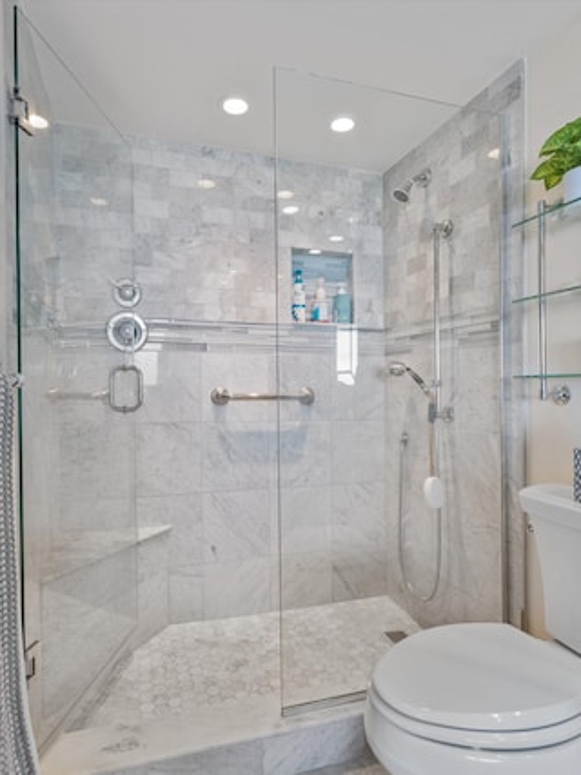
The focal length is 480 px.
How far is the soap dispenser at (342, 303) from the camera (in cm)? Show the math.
Edges: (343, 282), (342, 324)
Actual span ≈ 17.1 cm
Span in the image = √((343 - 342)² + (324 - 282)²) = 42 px
Distance = focal length · actual span / span in the image = 480 · 17.1 / 42 = 195.4 cm
